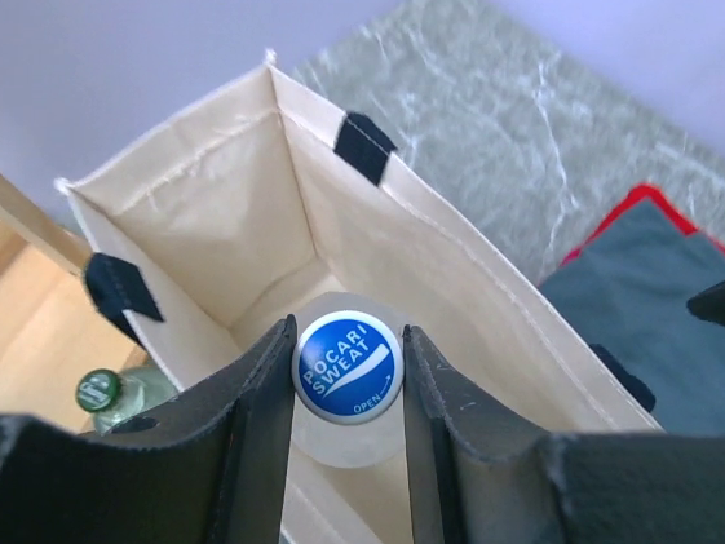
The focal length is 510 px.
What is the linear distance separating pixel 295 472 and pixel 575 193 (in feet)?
1.53

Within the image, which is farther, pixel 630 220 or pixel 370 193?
pixel 630 220

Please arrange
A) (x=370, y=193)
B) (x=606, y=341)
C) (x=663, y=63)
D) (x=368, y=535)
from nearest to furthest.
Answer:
(x=368, y=535)
(x=370, y=193)
(x=606, y=341)
(x=663, y=63)

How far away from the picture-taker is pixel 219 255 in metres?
0.39

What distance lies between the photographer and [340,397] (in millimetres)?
125

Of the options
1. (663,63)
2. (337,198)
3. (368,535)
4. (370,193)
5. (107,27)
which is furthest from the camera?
(663,63)

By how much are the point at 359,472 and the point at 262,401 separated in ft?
1.23

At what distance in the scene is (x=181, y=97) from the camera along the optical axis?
22.99 inches

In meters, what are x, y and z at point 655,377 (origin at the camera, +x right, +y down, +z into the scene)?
(0.248, 0.090, 0.418)

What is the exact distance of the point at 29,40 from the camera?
437 mm

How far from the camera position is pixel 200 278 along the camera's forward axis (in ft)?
1.32

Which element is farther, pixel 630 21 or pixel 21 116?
pixel 630 21

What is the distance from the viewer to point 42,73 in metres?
0.46

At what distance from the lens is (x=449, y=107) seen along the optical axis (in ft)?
2.06

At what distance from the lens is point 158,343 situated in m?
0.24

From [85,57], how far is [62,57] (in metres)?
0.02

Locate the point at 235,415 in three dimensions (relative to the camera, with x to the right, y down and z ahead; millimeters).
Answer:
(-21, 23, 83)

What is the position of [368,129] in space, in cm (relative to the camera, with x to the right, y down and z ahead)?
(0.4, -7.9, 28.2)

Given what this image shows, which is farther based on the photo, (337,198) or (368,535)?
(337,198)

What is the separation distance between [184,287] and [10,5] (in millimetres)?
269

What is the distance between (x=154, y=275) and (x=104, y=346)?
22.5 centimetres

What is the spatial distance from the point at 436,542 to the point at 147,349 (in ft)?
0.63

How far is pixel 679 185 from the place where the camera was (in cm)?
56.9
